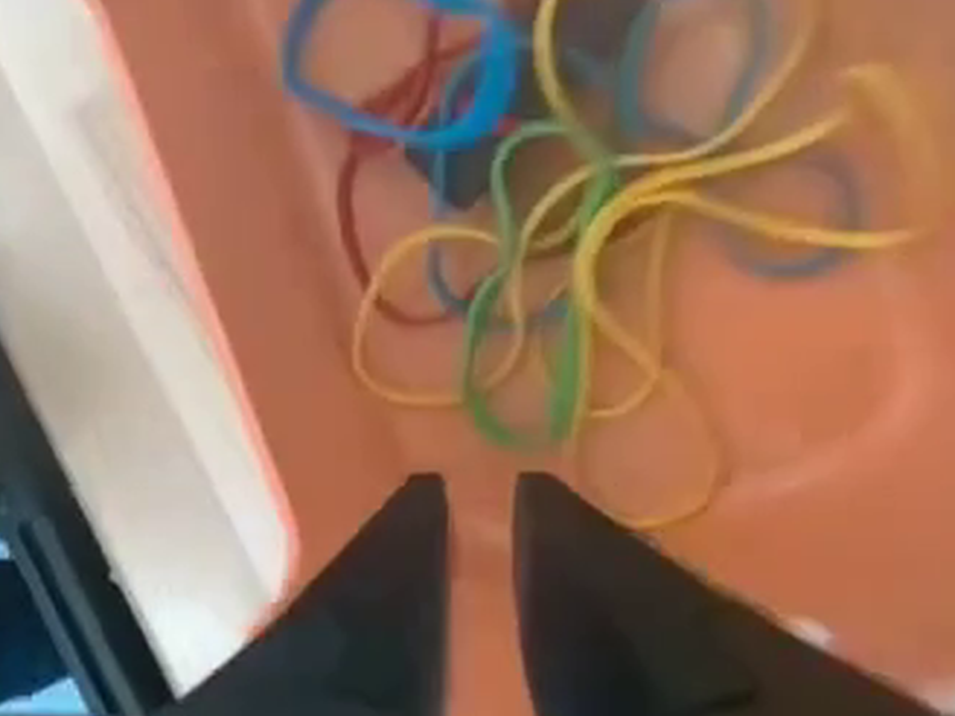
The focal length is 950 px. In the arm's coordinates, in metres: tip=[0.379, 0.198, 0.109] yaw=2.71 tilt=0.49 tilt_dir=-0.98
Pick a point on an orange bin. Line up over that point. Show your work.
Orange bin: pixel (927, 385)
Where the gripper would land: (632, 387)
Error right in the picture ≈ 0.058 m
Error up in the picture ≈ 0.003 m
Picture right, in the arm's axes = (cos(yaw), sin(yaw)) = (cos(2.71), sin(2.71)) = (-0.908, 0.418)
Picture up, in the arm's axes = (-sin(yaw), cos(yaw)) = (-0.418, -0.908)
Move = error right × picture right + error up × picture up = 0.058 × (-0.908, 0.418) + 0.003 × (-0.418, -0.908) = (-0.054, 0.022) m
Goal = tip + move = (0.379, 0.198) + (-0.054, 0.022) = (0.325, 0.220) m
Distance to move = √((-0.054)² + 0.022²) = 0.058 m
Already lined up (within 0.02 m)? 0.058 ≥ 0.02, so no
